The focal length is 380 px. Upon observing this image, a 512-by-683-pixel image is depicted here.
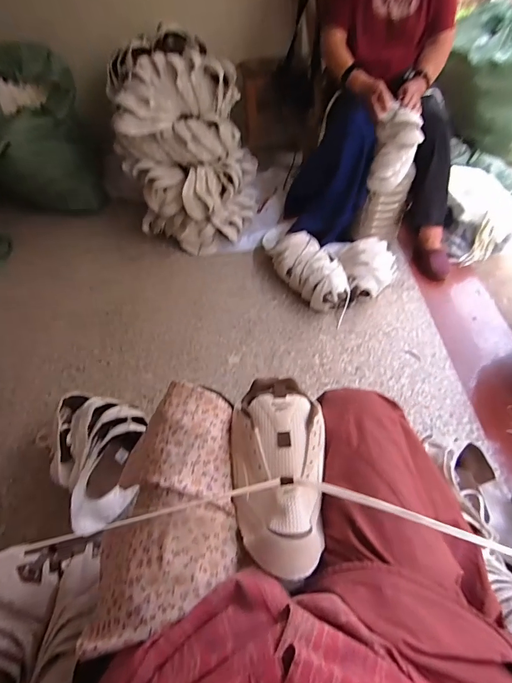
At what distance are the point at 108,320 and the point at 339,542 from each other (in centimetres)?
104.0

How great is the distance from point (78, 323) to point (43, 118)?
85.9 cm

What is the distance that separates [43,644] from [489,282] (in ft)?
5.017

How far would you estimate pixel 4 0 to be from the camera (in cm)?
151.6

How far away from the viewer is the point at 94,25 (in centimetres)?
168.7

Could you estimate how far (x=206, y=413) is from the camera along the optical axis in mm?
490

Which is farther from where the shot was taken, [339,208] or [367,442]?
[339,208]

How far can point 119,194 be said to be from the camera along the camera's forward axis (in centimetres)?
180.1

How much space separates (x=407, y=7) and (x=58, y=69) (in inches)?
52.15

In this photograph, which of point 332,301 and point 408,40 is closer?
point 332,301

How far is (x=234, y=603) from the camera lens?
14.22 inches

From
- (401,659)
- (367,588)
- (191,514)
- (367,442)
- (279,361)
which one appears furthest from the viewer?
(279,361)

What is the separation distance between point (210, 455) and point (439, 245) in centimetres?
122.9

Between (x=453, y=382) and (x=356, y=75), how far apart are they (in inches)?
39.29

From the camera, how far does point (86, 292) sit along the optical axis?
4.337 feet

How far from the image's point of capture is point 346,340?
1.127 metres

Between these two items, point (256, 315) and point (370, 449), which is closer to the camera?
point (370, 449)

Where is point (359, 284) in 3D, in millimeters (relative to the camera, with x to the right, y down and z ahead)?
(320, -176, 1158)

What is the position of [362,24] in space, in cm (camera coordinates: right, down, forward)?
(35.0, -104.5, 124.1)

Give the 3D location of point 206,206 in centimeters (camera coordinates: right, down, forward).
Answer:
(-17.4, -47.6, 132.5)

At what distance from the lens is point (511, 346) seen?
111.5cm

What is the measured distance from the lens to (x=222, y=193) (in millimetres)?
1393

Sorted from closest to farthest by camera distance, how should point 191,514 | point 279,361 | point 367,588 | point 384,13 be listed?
point 367,588, point 191,514, point 279,361, point 384,13
